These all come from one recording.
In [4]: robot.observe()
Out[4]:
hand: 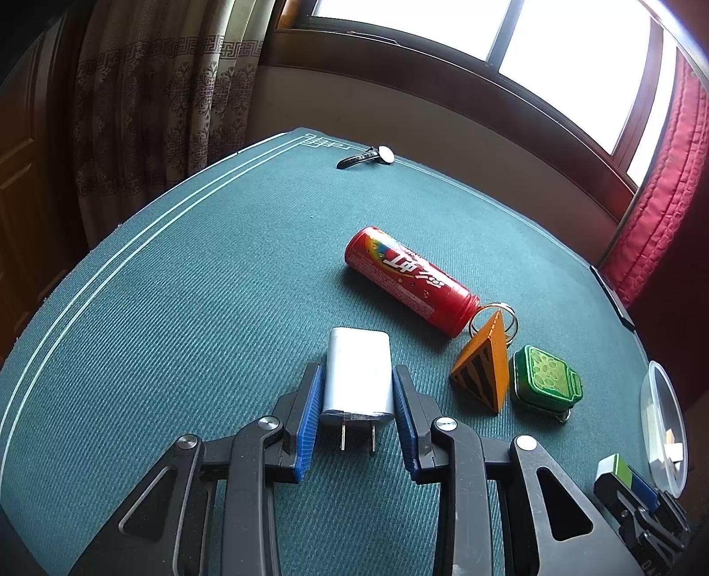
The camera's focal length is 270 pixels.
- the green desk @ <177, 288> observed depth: 14 cm
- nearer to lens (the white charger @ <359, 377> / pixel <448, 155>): the white charger @ <359, 377>
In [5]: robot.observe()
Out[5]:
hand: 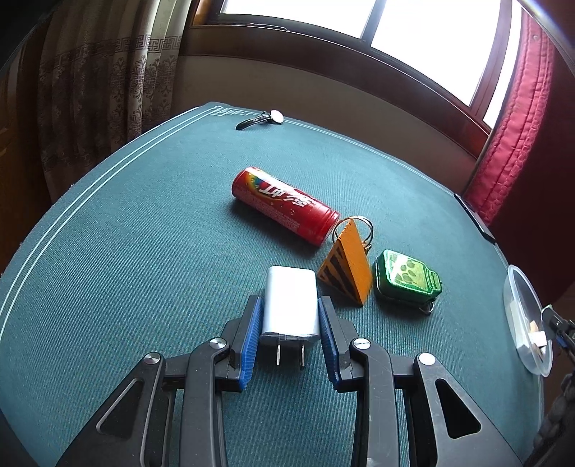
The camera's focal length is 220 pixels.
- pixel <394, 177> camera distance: 35 cm
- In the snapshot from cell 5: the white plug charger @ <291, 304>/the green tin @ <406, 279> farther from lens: the green tin
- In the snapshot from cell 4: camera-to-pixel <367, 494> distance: 10 cm
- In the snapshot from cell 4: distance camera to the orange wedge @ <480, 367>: 13 cm
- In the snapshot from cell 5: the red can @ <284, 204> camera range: 17 cm
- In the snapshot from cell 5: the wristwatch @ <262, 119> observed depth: 34 cm
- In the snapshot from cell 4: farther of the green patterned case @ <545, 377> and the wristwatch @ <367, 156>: the wristwatch
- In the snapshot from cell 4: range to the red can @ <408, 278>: 16 cm
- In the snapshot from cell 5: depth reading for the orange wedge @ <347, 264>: 14 cm
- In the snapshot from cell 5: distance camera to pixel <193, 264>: 14 cm
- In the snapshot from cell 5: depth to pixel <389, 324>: 14 cm
